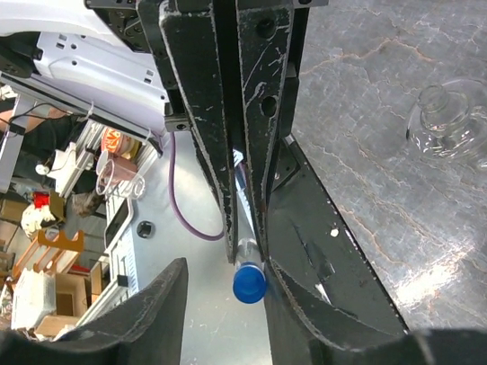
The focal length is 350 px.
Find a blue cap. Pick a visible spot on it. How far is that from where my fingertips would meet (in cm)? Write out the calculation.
Where the fingertips would meet: at (225, 265), depth ≈ 14.9 cm
Blue cap: at (251, 285), depth ≈ 14.1 cm
Forward = object depth − fingertip depth = 14.1 − 14.9 = -0.8 cm
Right of the fingertips ≈ 1.0 cm
Down from the fingertips ≈ 0.7 cm
Straight-line distance = √(forward² + right² + down²) = √((-0.8)² + 1.0² + 0.7²) = 1.5 cm
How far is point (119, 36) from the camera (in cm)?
27.9
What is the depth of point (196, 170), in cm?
71.5
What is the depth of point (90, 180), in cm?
159.4
